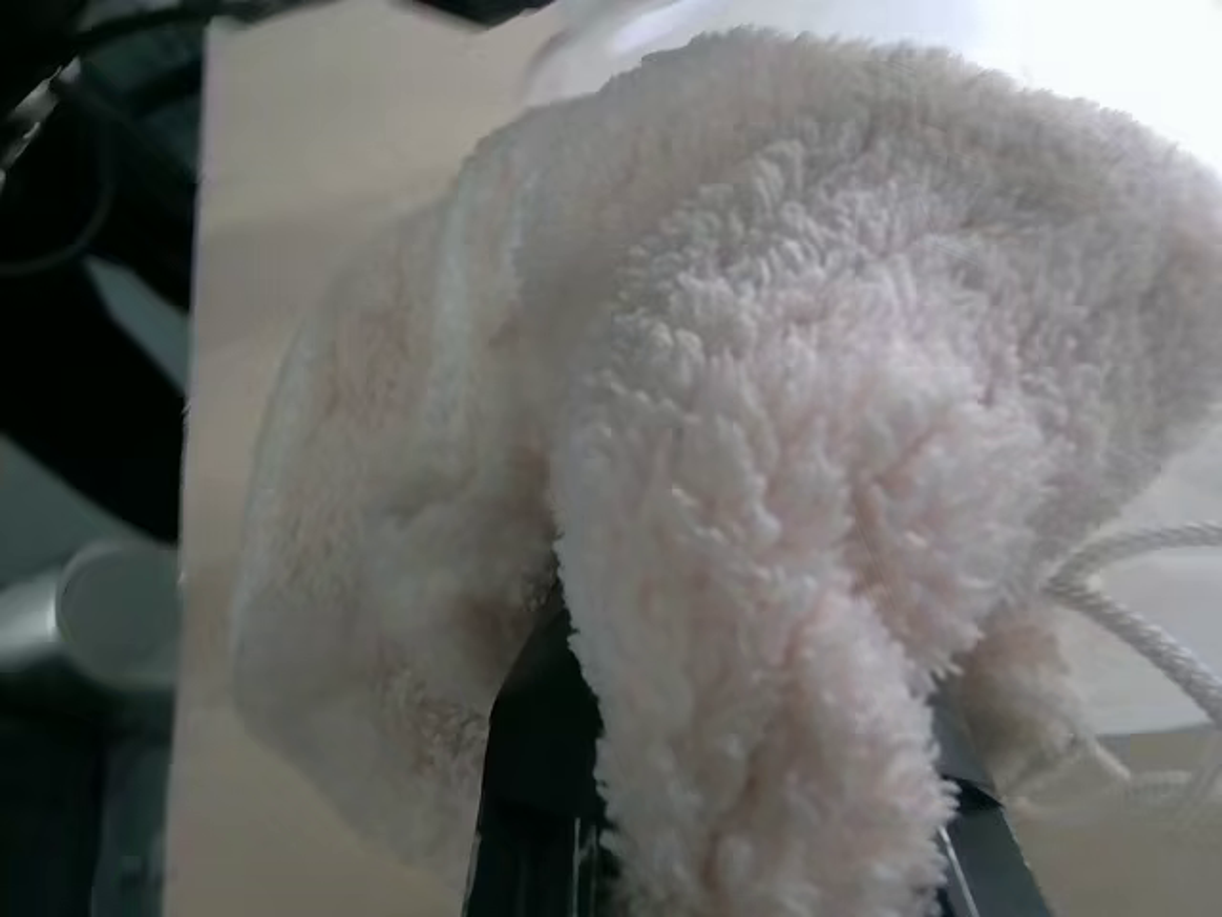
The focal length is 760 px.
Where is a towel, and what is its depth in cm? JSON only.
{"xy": [804, 335], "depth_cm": 5.6}
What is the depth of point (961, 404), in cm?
5.5
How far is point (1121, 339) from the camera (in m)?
0.060
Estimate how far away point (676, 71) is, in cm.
7.4
